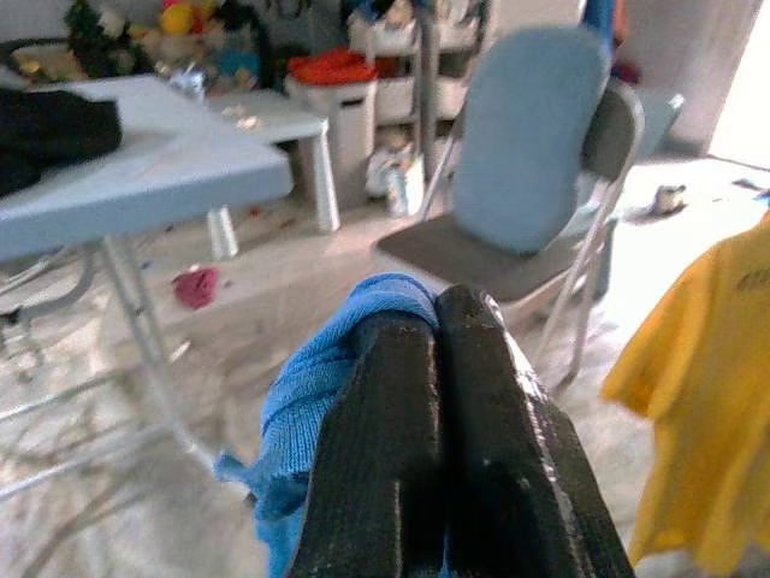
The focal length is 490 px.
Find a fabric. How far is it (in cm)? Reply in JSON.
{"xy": [535, 90], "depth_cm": 91.0}
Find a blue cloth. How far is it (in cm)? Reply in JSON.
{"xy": [308, 384], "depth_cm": 9.4}
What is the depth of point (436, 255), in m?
0.98
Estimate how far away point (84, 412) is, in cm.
115.7
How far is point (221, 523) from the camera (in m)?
0.94
